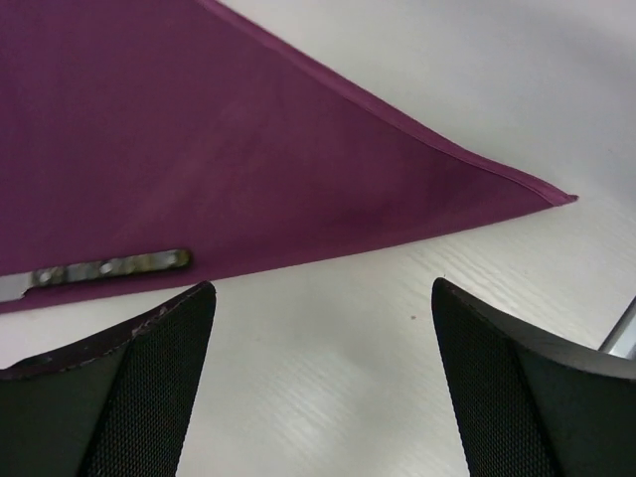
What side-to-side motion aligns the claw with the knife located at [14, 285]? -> left 8.6 inches
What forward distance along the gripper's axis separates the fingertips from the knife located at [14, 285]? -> roughly 2.7 inches
